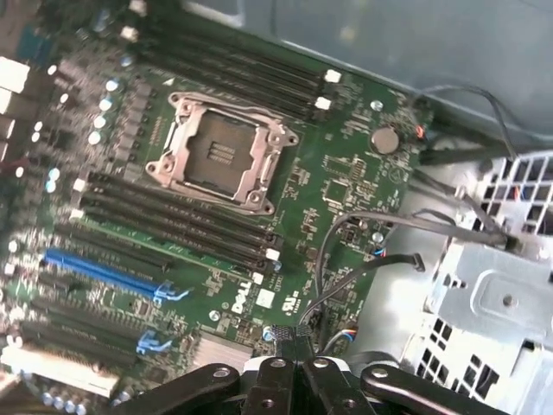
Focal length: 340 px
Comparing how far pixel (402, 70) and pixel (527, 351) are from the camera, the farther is pixel (402, 70).
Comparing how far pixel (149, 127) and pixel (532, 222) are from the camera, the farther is pixel (149, 127).
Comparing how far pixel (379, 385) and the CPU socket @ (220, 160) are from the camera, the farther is the CPU socket @ (220, 160).
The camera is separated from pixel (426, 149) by 27.5 cm.
